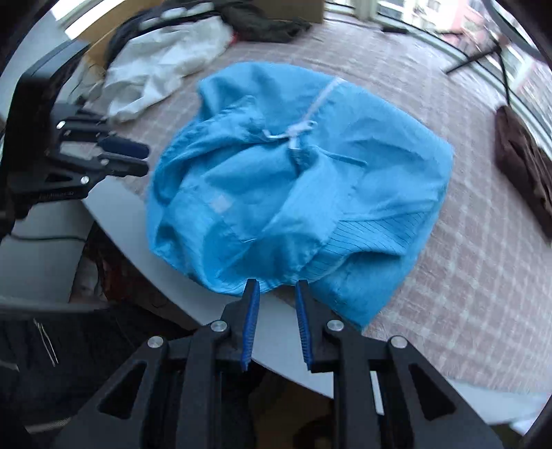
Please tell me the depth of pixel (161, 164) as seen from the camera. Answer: 17.9 cm
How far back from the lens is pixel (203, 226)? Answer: 14.5 cm
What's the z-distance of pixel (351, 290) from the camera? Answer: 13.9 cm
